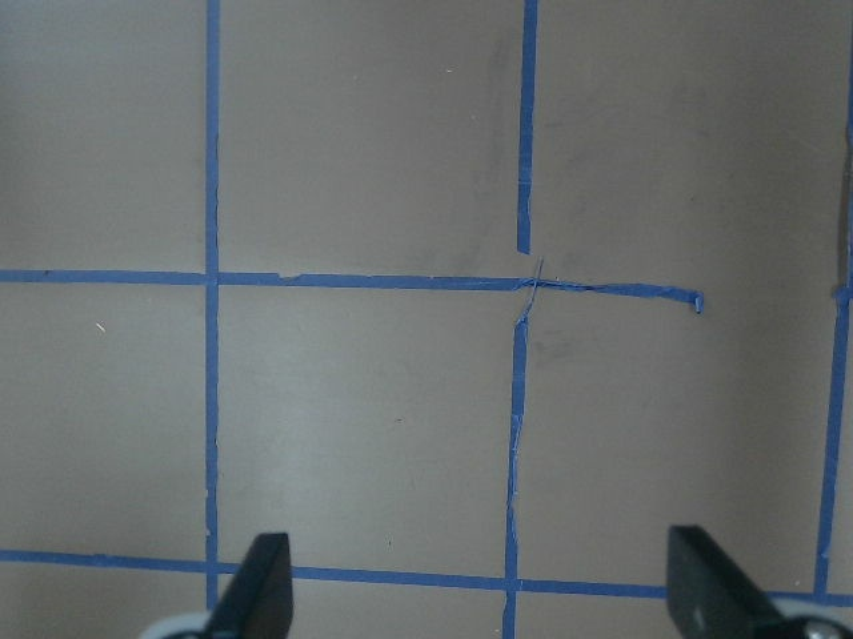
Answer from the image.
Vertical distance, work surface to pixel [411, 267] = 0 cm
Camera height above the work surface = 48 cm
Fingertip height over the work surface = 32 cm
